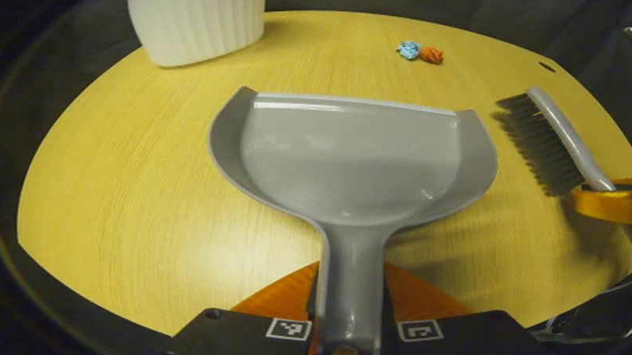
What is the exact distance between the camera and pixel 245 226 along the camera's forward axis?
18.1 centimetres

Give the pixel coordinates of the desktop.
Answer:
(151, 166)

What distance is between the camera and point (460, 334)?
2.20 inches

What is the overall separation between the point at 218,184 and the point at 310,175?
0.262ft

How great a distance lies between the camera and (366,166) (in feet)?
0.643

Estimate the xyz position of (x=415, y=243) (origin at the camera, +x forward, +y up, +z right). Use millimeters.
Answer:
(168, -56, 72)

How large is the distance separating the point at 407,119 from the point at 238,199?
16.7 centimetres

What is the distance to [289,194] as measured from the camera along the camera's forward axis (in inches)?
7.24

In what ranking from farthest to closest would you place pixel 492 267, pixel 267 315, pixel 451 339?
pixel 492 267, pixel 267 315, pixel 451 339

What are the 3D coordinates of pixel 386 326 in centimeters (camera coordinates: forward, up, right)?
(7.4, -6.3, 2.3)

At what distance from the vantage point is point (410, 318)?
78mm

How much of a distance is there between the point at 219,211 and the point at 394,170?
0.146 metres

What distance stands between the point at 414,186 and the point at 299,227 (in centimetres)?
9.5

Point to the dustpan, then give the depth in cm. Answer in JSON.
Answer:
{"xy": [353, 155], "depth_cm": 20.2}

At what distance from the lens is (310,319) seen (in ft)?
0.279

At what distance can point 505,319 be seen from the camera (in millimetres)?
56

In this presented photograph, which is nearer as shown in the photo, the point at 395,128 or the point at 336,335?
the point at 336,335

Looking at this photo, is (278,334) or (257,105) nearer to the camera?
(278,334)

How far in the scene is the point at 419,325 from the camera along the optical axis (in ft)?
0.218
